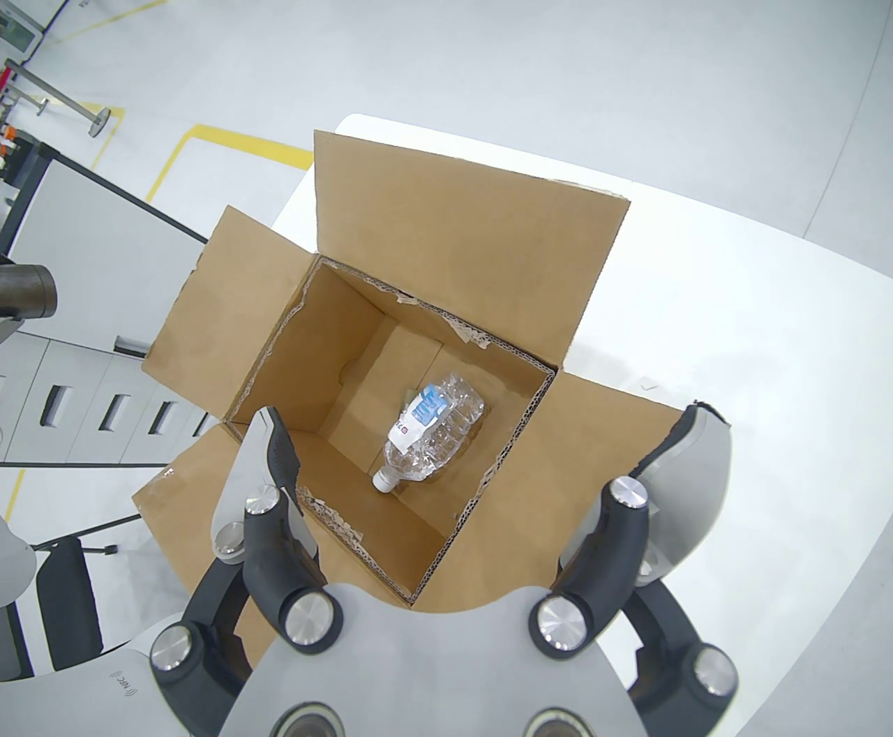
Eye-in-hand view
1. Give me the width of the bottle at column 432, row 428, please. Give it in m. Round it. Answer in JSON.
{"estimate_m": 0.08}
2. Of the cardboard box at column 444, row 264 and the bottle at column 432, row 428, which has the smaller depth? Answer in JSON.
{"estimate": "cardboard box"}
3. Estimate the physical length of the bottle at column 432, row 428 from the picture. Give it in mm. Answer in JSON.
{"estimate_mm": 178}
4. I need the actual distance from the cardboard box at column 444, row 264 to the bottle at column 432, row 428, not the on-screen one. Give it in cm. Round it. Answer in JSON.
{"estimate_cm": 21}
